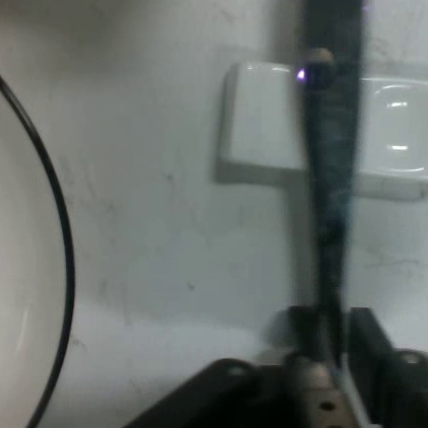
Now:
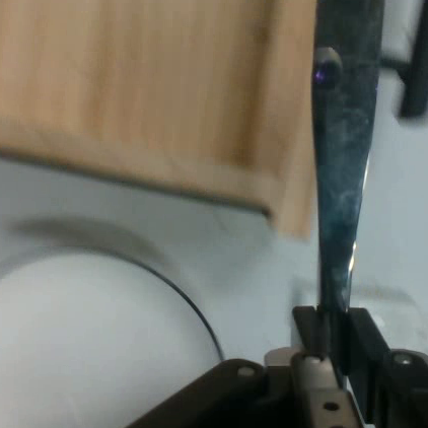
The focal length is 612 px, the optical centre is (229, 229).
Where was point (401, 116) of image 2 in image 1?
out of view
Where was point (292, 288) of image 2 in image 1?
[207, 73]
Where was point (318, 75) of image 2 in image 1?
moved
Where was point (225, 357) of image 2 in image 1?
[72, 217]
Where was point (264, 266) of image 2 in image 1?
[148, 24]
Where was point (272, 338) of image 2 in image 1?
[167, 177]
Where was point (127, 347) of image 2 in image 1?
out of view
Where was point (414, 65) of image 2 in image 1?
out of view
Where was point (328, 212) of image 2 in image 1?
moved
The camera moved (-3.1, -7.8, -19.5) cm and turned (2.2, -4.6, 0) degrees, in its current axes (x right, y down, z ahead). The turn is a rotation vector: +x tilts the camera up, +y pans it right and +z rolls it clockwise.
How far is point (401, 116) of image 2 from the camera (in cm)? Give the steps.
In image 1: out of view, so can't triangulate
Depth ≈ 33.0 cm
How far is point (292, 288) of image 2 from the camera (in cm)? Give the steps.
In image 1: (207, 73)
Lens distortion: small
With the camera's turn undone = (207, 73) rotated by (-2.2, 4.6, 0) degrees = (256, 98)
Shift in y = 98 − 288 = -190 px
Pixels from centre = 98 − 229 = -131 px
Depth = (focal length × move down − pixels from centre × move ahead) ÷ shift = (612 × (-7.8) − (-131) × (-19.5)) ÷ (-190) = (-4773.6 − 2554.5) ÷ (-190) = -7328.1 ÷ (-190) = 38.6 cm
